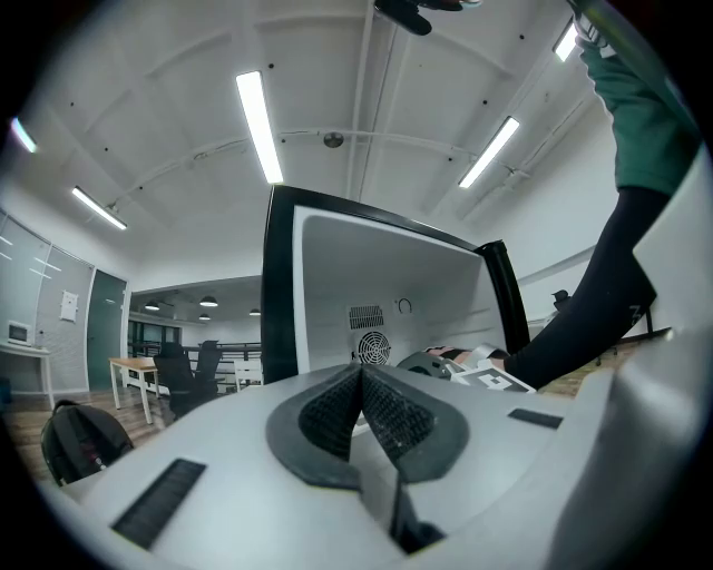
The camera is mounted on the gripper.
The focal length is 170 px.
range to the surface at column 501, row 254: 0.284 meters
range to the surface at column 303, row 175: 2.337 meters
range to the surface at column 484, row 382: 0.120 meters
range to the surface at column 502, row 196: 2.502 meters
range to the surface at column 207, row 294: 3.291 meters
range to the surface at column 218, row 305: 3.444 meters
